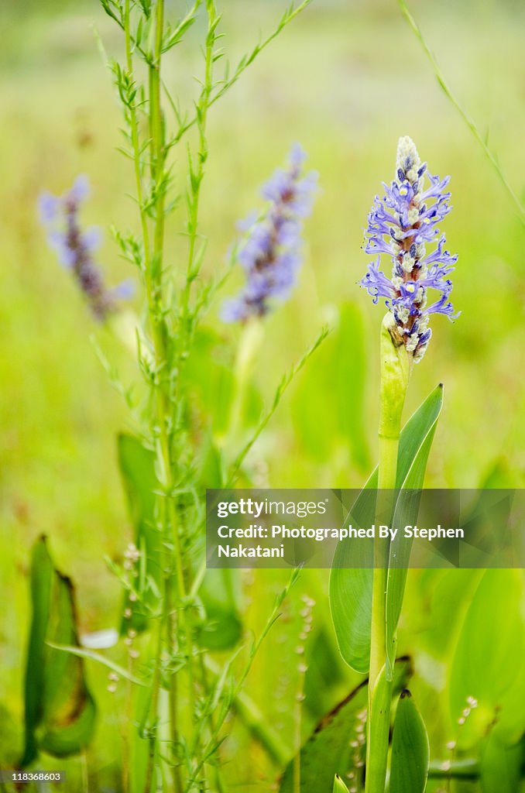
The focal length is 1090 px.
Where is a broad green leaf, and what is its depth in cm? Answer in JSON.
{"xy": [407, 518], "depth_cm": 46.8}
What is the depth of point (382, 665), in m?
0.47
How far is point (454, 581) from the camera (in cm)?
64.2
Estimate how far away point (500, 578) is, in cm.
57.4
